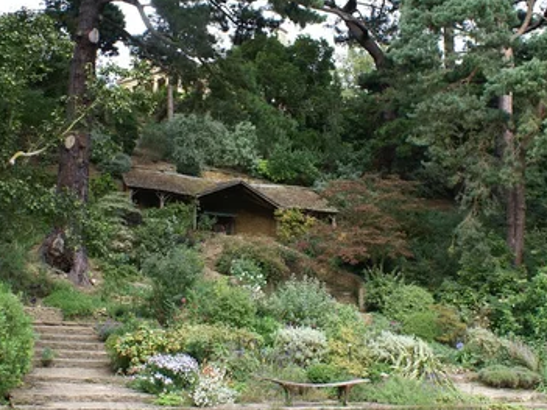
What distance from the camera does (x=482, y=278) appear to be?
747 inches

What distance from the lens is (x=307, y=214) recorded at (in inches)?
1050

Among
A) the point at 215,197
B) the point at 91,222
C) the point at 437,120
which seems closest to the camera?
the point at 91,222

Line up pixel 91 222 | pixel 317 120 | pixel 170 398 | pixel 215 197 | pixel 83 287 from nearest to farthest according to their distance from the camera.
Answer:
pixel 170 398
pixel 91 222
pixel 83 287
pixel 215 197
pixel 317 120

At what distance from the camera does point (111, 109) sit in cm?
1214

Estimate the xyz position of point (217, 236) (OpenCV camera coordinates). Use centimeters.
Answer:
(-181, 100, 2338)

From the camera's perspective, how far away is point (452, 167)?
21.0 m

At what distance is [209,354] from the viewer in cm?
1188

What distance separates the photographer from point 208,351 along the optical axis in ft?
38.9

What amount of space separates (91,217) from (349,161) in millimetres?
20599

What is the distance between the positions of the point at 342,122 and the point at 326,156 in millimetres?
2656

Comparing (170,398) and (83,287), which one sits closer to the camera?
(170,398)

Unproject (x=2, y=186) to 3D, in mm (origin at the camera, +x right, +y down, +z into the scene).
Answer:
(-4111, -283, 10872)

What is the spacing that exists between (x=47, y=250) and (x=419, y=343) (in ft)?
30.0

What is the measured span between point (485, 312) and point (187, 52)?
964cm

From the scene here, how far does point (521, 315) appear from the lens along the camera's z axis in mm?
16899

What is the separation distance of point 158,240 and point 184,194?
4.71 meters

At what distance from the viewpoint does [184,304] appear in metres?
14.4

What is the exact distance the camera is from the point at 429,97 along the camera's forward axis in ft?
66.9

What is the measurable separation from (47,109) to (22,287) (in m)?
6.50

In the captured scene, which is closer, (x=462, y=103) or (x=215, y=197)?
(x=462, y=103)

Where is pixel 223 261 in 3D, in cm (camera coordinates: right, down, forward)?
(-143, 160, 2072)
